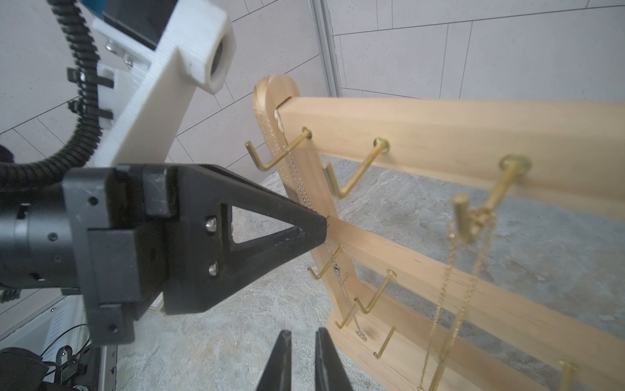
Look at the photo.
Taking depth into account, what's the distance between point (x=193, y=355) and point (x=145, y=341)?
about 0.114 m
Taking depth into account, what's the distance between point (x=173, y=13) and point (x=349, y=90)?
about 0.607 m
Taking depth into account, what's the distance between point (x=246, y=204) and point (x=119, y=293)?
about 0.061 m
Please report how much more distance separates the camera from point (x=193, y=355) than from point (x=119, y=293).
about 0.240 m
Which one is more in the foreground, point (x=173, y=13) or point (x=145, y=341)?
point (x=173, y=13)
